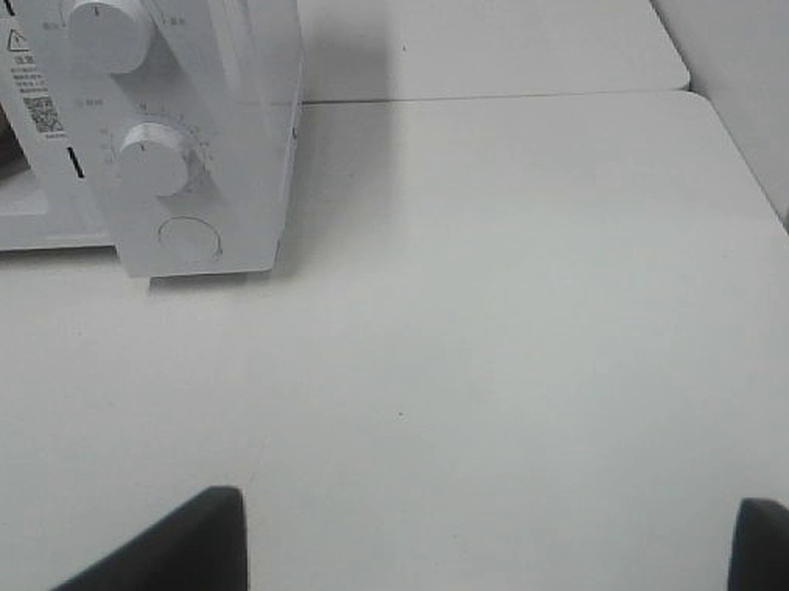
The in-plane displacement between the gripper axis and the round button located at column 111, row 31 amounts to 7.0 inches left and 3.1 inches up.
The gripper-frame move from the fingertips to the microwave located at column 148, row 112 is 7.1 inches left, 1.5 inches up and 13.3 inches forward.
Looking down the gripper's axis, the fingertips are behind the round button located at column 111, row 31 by 12.0 inches.
